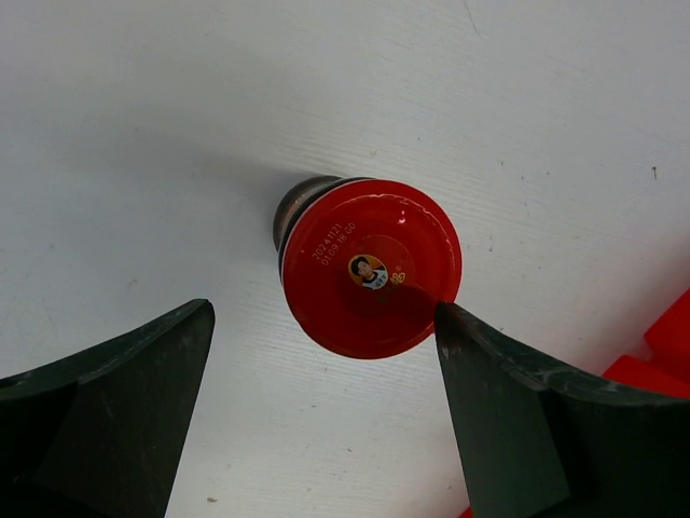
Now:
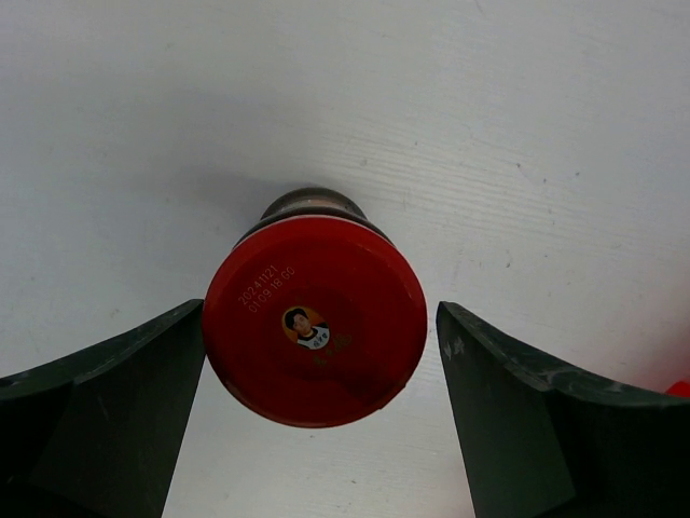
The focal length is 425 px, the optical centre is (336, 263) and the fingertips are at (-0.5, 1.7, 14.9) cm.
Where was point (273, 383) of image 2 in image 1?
[339, 318]
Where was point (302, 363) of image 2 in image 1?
[364, 299]
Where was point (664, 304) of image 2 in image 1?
[613, 288]
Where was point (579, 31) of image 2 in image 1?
[553, 56]
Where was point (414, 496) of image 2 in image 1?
[404, 463]
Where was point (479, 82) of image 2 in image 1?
[472, 90]
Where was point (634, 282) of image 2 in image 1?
[590, 268]
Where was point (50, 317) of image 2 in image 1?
[65, 287]
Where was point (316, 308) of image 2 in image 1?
[376, 255]
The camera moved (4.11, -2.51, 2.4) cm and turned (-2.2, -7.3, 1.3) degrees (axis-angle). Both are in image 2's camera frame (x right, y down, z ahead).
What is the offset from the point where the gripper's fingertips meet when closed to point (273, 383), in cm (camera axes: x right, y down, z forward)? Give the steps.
Match in image 1: (339, 318)
Lens distortion: small
Corrected for the turn = (339, 318) rotated by (2.2, 7.3, -1.3) degrees = (394, 301)
Disparity in x = 394 − 273 = 121 px
Pixels from centre = 394 − 336 = 58 px
Depth = (focal length × move right − pixels from centre × move ahead) ÷ disparity = (425 × 4.11 − 58 × 2.4) ÷ 121 = (1746.75 − 139.2) ÷ 121 = 1607.55 ÷ 121 = 13.3 cm
Right of the camera = (x − centre x) × depth ÷ focal length = (273 − 336) × 13.3 ÷ 425 = -2.0 cm
Down from the camera = (y − centre y) × depth ÷ focal length = (383 − 263) × 13.3 ÷ 425 = 3.8 cm
Offset = (right, down, depth) − fingertips = (-2.0, 3.8, 13.3) − (-0.5, 1.7, 14.9) = (-1.5, 2.1, -1.6) cm
Between the fingers? maybe
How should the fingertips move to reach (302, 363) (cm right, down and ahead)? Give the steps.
Match in image 1: (364, 299)
Lens distortion: small
Corrected for the turn = (364, 299) rotated by (2.2, 7.3, -1.3) degrees = (420, 282)
Disparity in x = 420 − 302 = 118 px
Pixels from centre = 420 − 336 = 84 px
Depth = (focal length × move right − pixels from centre × move ahead) ÷ disparity = (425 × 4.11 − 84 × 2.4) ÷ 118 = (1746.75 − 201.6) ÷ 118 = 1545.15 ÷ 118 = 13.1 cm
Right of the camera = (x − centre x) × depth ÷ focal length = (302 − 336) × 13.1 ÷ 425 = -1.0 cm
Down from the camera = (y − centre y) × depth ÷ focal length = (363 − 263) × 13.1 ÷ 425 = 3.1 cm
Offset = (right, down, depth) − fingertips = (-1.0, 3.1, 13.1) − (-0.5, 1.7, 14.9) = (-0.5, 1.4, -1.8) cm
Between the fingers? yes
